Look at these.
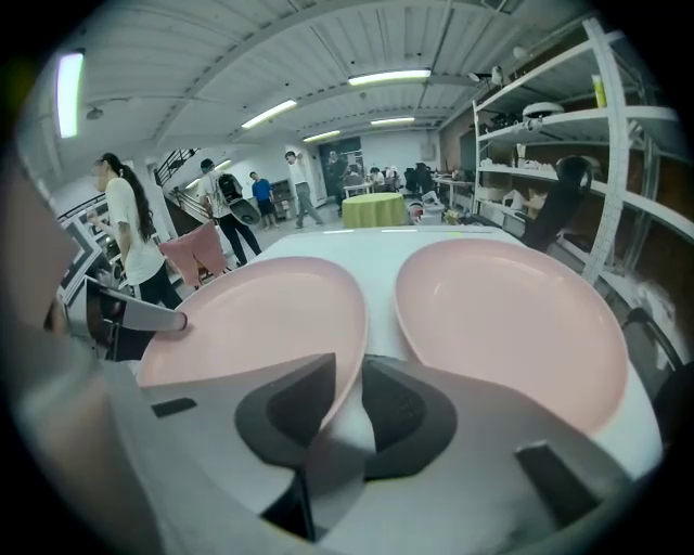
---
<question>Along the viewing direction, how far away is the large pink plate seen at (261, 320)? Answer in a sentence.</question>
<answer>Along the camera's viewing axis, the large pink plate seen at (261, 320) is 15.0 centimeters out.</answer>
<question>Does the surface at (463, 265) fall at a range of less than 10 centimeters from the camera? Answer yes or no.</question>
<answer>No.</answer>
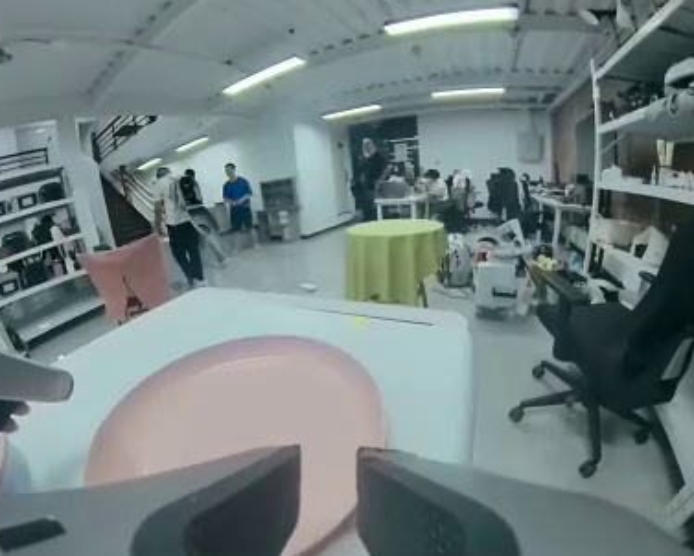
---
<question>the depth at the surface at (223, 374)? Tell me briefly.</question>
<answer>The surface at (223, 374) is at a depth of 28.6 centimeters.</answer>
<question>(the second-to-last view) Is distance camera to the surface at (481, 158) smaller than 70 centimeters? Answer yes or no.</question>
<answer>No.</answer>
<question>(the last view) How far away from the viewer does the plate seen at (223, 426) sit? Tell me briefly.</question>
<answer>The plate seen at (223, 426) sits 22.0 centimeters from the camera.</answer>
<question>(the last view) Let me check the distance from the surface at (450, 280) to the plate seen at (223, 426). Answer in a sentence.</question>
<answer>The distance from the surface at (450, 280) to the plate seen at (223, 426) is 264.5 centimeters.</answer>
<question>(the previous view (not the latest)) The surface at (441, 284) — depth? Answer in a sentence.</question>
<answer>The camera sees the surface at (441, 284) at a depth of 18.3 centimeters.</answer>
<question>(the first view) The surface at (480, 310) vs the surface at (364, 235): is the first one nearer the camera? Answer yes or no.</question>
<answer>Yes.</answer>
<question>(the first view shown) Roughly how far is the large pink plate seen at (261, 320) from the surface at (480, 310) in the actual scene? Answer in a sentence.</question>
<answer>Measured in 3D, the distance from the large pink plate seen at (261, 320) to the surface at (480, 310) is 22.6 centimeters.</answer>
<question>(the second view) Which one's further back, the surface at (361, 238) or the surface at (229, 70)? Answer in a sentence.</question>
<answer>Of the surface at (361, 238) and the surface at (229, 70), the camera is farther from the surface at (229, 70).</answer>
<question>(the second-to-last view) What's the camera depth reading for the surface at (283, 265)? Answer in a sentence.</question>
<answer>Relative to the camera, the surface at (283, 265) sits at a depth of 18.8 centimeters.</answer>
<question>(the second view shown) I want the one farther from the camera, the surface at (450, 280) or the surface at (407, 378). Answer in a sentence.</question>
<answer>Ranking the surface at (450, 280) and the surface at (407, 378) by depth, the farther comes out as the surface at (450, 280).</answer>
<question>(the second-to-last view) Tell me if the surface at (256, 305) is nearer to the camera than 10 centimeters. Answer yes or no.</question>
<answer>No.</answer>
